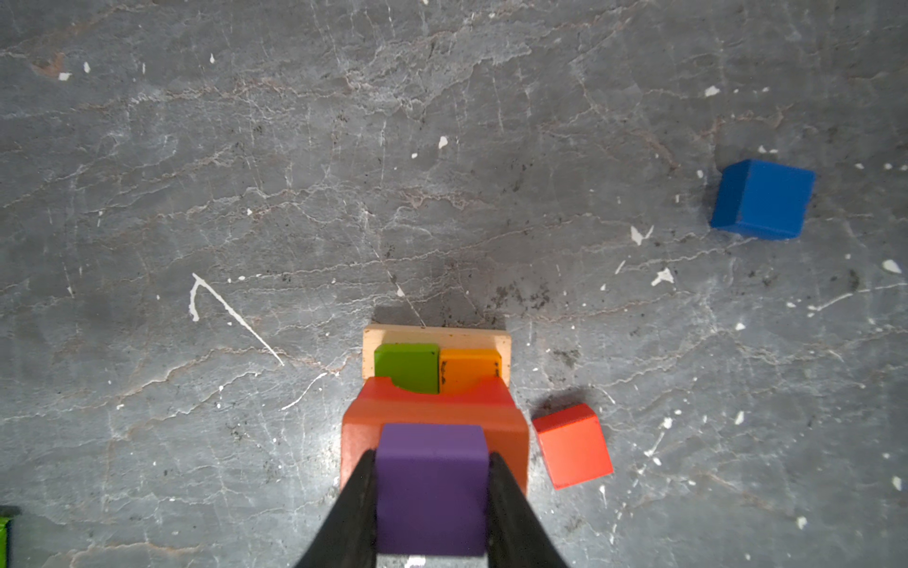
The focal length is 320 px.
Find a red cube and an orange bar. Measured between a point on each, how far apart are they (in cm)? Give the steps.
Red cube: at (572, 445), depth: about 15.8 cm
Orange bar: at (469, 368), depth: about 14.4 cm
Difference across the image: about 6.6 cm
Depth difference = 15.8 - 14.4 = 1.4 cm
Distance = sqrt(difference across the image^2 + depth difference^2) = sqrt(6.6^2 + 1.4^2) = 6.7 cm
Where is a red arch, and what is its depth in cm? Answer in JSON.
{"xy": [435, 408], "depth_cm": 10.8}
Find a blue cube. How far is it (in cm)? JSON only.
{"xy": [762, 199], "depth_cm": 14.8}
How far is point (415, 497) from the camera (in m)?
0.083
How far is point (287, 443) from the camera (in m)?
0.181
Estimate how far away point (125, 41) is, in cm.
17.5
